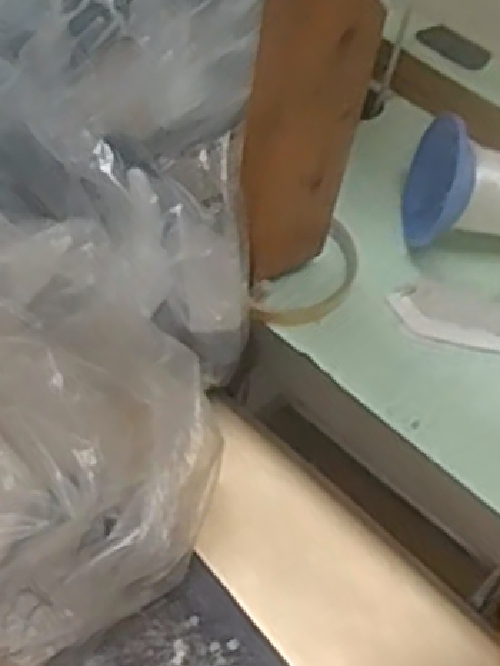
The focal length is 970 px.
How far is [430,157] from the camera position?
0.540m

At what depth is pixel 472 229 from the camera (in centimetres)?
53.0

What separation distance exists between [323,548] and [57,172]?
0.731 feet

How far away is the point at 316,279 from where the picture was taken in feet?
1.723

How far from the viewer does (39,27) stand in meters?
0.397

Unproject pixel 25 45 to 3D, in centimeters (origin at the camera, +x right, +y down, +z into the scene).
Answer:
(-9.6, -12.3, 40.1)

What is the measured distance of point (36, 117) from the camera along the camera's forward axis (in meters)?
0.421

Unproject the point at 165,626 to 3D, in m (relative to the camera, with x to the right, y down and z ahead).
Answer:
(-0.037, 0.127, 0.420)

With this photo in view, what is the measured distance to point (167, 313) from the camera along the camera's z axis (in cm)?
46.4

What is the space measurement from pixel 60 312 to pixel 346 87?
159 millimetres

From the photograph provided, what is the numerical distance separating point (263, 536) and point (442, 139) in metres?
0.232

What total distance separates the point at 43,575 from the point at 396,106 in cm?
37.5

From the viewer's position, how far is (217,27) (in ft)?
1.555

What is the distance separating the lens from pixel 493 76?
0.603 meters

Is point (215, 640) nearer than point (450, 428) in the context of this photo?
Yes

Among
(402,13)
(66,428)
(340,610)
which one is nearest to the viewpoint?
(66,428)

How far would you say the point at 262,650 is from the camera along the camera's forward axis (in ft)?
1.382

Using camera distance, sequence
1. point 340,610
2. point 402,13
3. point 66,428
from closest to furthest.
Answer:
point 66,428, point 340,610, point 402,13

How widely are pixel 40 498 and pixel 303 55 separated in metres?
0.214

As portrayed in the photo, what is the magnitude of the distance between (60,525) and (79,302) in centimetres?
9.7

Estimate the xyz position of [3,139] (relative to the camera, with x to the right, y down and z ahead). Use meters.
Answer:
(-0.115, -0.090, 0.437)

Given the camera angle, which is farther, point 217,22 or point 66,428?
point 217,22

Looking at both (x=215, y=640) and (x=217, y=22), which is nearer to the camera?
(x=215, y=640)
